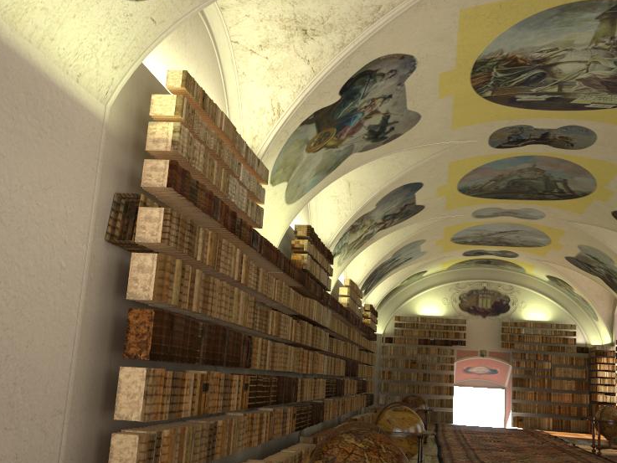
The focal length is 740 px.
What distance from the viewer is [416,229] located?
2545 cm

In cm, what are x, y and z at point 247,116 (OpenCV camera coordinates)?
(-95, -178, 1158)

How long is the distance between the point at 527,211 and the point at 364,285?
6.93 meters

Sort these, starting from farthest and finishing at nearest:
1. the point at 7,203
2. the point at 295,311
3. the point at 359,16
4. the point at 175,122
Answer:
the point at 295,311
the point at 359,16
the point at 175,122
the point at 7,203

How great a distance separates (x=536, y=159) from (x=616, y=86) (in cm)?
500

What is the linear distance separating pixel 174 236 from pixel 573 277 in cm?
2788

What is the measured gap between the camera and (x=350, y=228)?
1983cm

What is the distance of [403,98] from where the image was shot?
13.5 meters

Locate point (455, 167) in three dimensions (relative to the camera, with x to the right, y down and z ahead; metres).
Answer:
(3.77, -1.66, 18.88)

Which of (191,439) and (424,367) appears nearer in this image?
(191,439)

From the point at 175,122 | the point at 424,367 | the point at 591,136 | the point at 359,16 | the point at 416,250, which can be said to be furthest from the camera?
the point at 424,367

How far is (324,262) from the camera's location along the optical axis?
17512 mm

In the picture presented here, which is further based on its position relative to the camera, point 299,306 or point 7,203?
point 299,306

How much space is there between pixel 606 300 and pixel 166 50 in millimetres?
28431

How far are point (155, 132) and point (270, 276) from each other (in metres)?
4.75

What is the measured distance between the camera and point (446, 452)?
1935cm

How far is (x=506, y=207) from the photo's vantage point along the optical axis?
23.8 metres

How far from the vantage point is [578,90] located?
14.1 m

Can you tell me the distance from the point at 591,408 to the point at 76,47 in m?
32.2

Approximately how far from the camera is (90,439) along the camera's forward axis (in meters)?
7.37

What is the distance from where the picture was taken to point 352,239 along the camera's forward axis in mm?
20854

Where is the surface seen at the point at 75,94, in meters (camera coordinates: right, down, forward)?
(-2.04, -1.21, 6.62)
